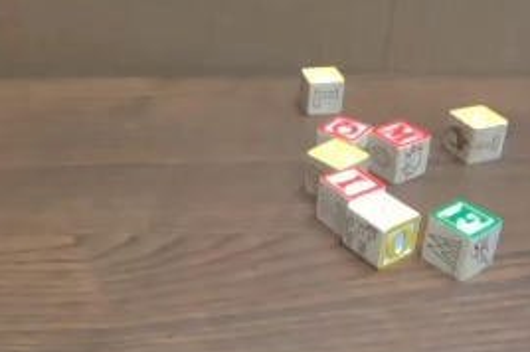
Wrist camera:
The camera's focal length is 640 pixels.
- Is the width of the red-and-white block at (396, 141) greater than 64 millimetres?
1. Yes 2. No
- 2. No
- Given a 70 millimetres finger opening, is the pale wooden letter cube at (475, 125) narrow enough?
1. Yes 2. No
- 1. Yes
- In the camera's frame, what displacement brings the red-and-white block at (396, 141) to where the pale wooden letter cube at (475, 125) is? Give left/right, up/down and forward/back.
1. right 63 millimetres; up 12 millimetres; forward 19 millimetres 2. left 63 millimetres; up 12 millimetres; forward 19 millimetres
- 1. right 63 millimetres; up 12 millimetres; forward 19 millimetres
